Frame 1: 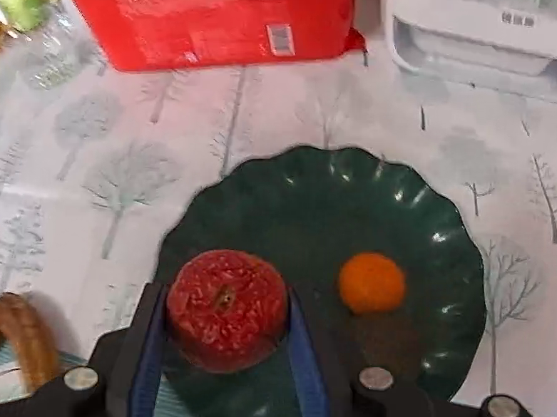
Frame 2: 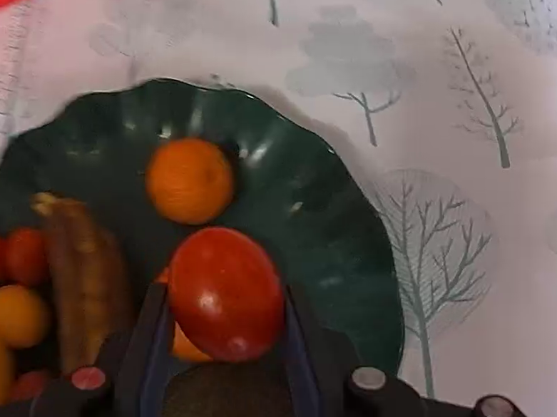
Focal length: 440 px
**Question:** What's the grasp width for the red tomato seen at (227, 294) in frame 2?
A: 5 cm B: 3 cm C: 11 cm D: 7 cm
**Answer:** B

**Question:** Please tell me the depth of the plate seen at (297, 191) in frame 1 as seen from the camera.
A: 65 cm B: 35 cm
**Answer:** B

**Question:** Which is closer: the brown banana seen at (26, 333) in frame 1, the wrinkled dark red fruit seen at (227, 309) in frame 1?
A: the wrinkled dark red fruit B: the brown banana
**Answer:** A

